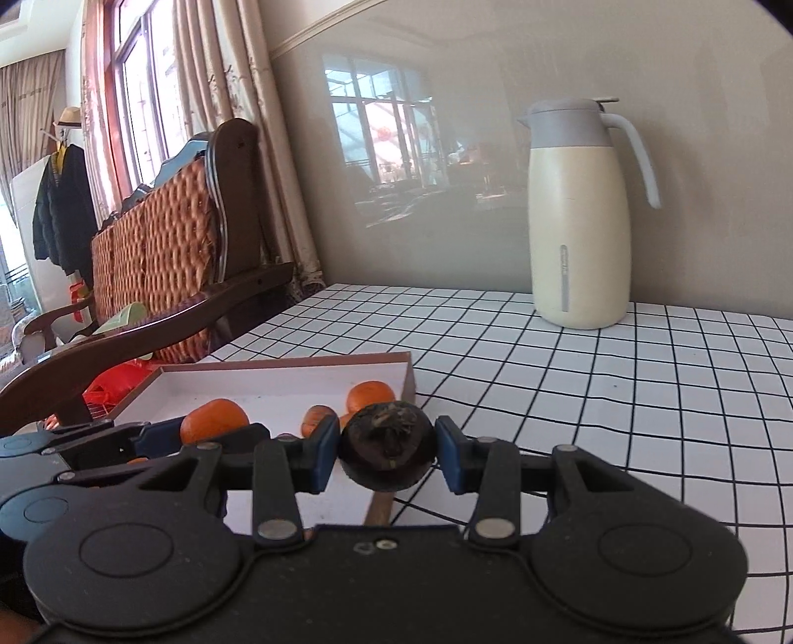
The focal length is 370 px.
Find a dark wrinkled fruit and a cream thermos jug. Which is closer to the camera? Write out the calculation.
Dark wrinkled fruit: pixel (386, 446), depth ≈ 12.4 cm
Cream thermos jug: pixel (579, 220), depth ≈ 35.7 cm
Compare the depths: 12.4 < 35.7
Answer: dark wrinkled fruit
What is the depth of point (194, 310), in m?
0.585
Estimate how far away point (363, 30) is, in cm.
50.5
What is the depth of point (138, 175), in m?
1.582
